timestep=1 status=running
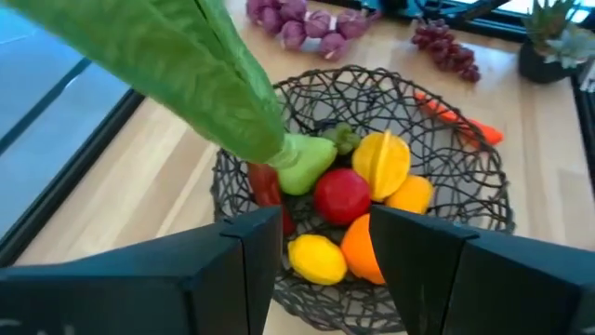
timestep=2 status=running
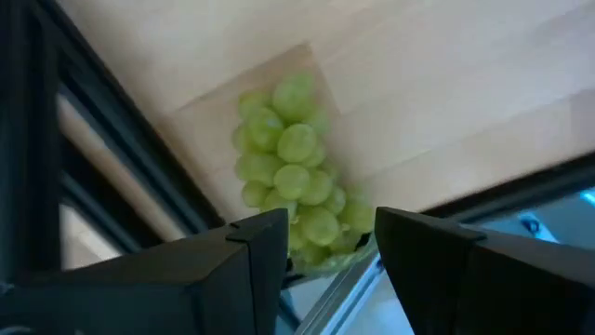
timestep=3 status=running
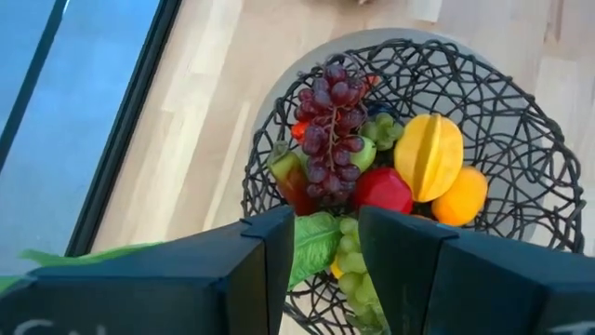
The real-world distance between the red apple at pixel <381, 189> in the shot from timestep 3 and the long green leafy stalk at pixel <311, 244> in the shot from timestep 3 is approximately 4 inches.
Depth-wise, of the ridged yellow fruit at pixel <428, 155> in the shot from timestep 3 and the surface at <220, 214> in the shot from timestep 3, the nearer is the ridged yellow fruit at pixel <428, 155> in the shot from timestep 3.
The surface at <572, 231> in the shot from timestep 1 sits 16 inches from the camera.
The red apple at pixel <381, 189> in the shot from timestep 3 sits 13 inches from the camera.
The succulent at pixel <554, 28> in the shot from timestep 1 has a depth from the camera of 20 inches.
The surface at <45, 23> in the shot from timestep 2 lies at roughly 5 inches from the camera.
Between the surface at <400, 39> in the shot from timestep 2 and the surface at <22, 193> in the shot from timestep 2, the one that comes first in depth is the surface at <22, 193> in the shot from timestep 2.
